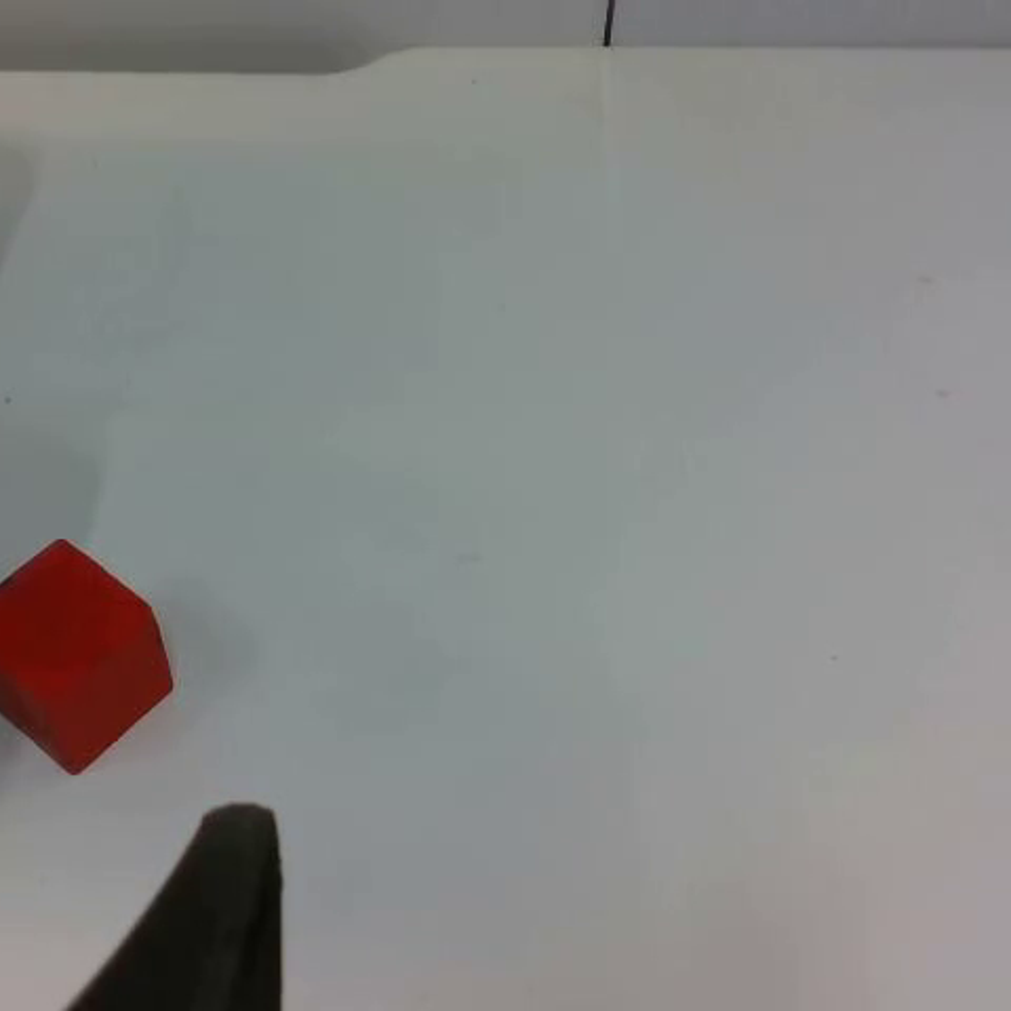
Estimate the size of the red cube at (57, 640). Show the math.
Physical size ≈ 6.6 cm
Edges: (5, 580), (131, 725)
Apparent size = √((131 − 5)² + (725 − 580)²) = 192 px
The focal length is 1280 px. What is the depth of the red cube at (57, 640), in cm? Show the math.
Distance = focal length × physical size ÷ apparent size = 1280 × 6.6 ÷ 192 = 44.0 cm
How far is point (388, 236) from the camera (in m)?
0.623
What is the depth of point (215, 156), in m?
0.672
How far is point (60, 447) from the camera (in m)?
0.541
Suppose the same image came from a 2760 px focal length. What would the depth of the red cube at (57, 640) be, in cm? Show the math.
Distance = focal length × physical size ÷ apparent size = 2760 × 6.6 ÷ 192 = 94.9 cm
